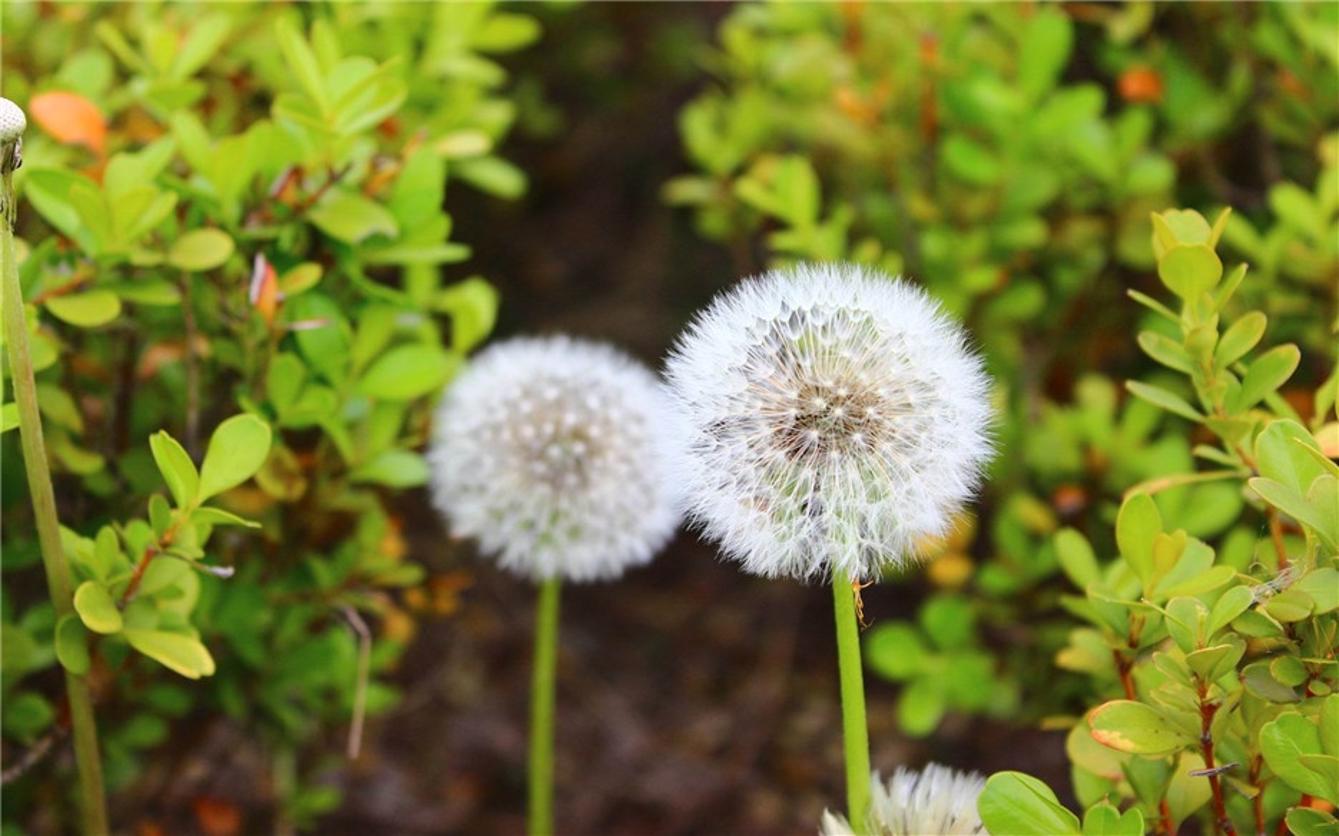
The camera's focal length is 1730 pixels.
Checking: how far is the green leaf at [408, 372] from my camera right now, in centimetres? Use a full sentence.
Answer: Along the camera's viewing axis, the green leaf at [408, 372] is 31.2 centimetres out.
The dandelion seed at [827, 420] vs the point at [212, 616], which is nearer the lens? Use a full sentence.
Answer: In the comparison between the dandelion seed at [827, 420] and the point at [212, 616], the closer to the camera is the dandelion seed at [827, 420].
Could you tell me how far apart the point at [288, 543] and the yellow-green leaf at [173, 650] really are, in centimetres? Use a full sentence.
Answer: The yellow-green leaf at [173, 650] lies at a distance from the point at [288, 543] of about 6.5 centimetres.
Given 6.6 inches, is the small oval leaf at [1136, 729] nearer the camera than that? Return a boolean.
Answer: false
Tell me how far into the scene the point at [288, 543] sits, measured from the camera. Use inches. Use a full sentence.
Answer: Along the camera's viewing axis, the point at [288, 543] is 13.1 inches out.
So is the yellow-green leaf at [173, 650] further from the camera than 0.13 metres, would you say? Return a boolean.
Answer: true
